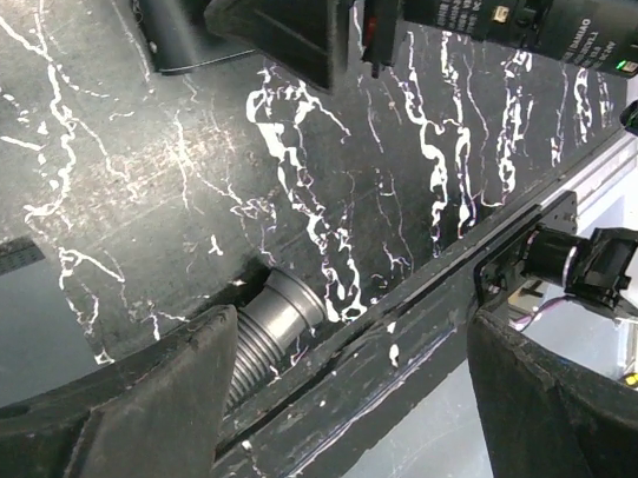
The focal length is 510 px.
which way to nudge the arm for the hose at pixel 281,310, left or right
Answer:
left
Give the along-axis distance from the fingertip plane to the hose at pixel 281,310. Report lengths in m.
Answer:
0.113
